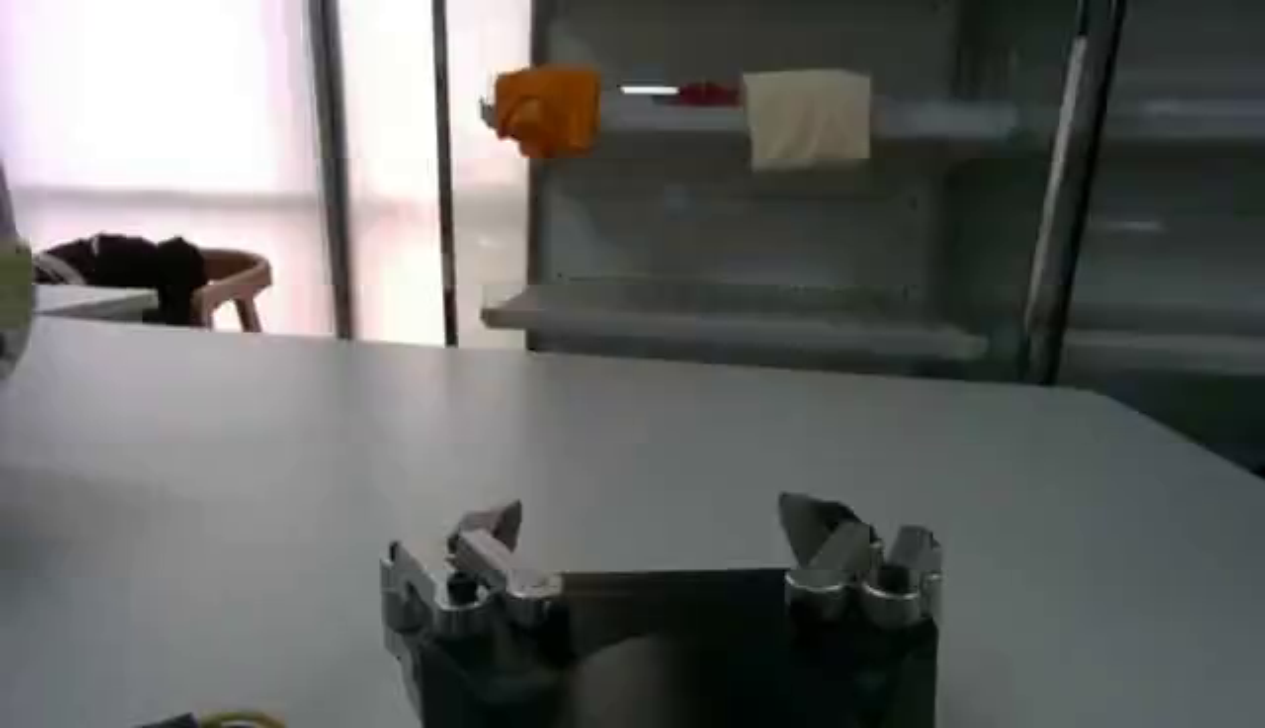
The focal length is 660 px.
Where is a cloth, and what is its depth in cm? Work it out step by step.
Location: (805, 105)
Opposite edges: (750, 122), (870, 115)
Span in the image = √((870 - 750)² + (122 - 115)²) = 120 px
True span ≈ 19.3 cm
Distance = focal length · true span / span in the image = 660 · 19.3 / 120 = 106.2 cm
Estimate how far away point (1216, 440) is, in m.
1.397
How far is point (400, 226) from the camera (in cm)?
187.8
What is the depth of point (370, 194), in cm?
187.4
